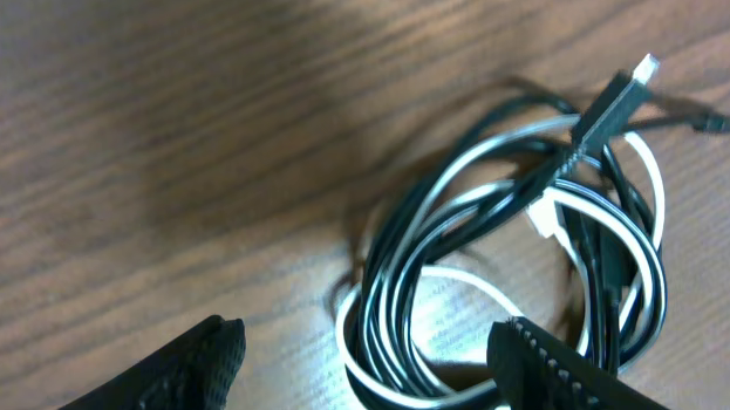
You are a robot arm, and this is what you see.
what depth is the surface at (63, 90) at
Measure in inches. Tell me briefly. -> It's roughly 5 inches from the lens.
Work out how far the surface at (458, 68) is from the surface at (698, 305). Measure in inches. Tell me briefly. -> 6 inches
how far away is the surface at (458, 68) from the camera in this shot
Measure in inches. Tell me briefly. -> 6 inches from the camera.
Judge whether the surface at (128, 309) lies more than 3.7 inches away from the camera. -> yes
How far would I have to move to get from the surface at (42, 240) to the surface at (63, 90) in a straight line? Measure in inches. Tell me briefly. -> I get 2 inches.
Between the surface at (355, 114) and the surface at (698, 305), which is nearer the lens? Tell me briefly. -> It looks like the surface at (355, 114) is nearer.
How far from the camera would you say the surface at (442, 109) is? Measure in inches. Tell me briefly. -> I'd estimate 6 inches.
